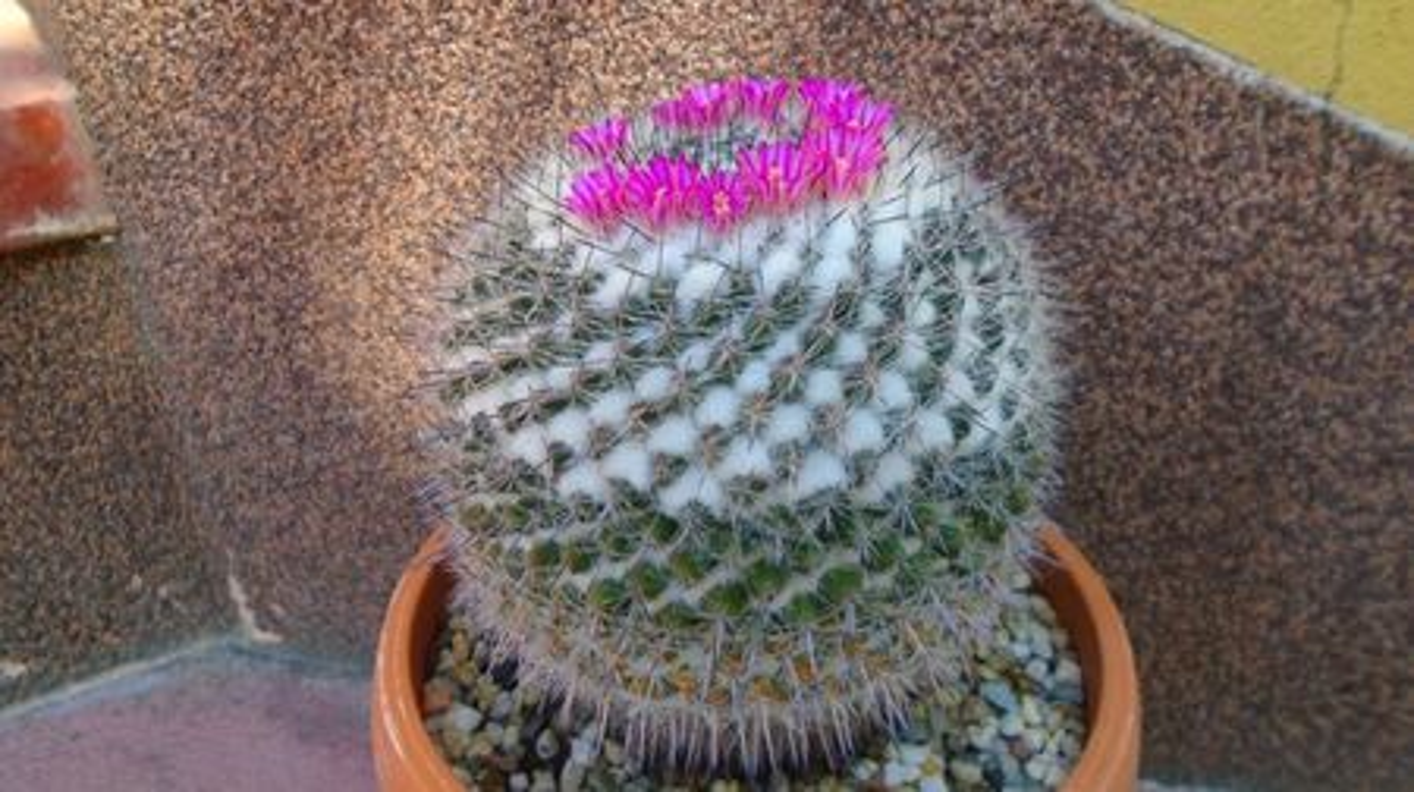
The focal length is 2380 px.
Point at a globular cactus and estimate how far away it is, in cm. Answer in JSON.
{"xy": [746, 419], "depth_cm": 39.8}
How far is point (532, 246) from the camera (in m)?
0.42
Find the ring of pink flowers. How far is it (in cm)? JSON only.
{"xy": [755, 168], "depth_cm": 40.4}
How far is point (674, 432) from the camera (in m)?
0.40
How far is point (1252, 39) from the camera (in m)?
0.50
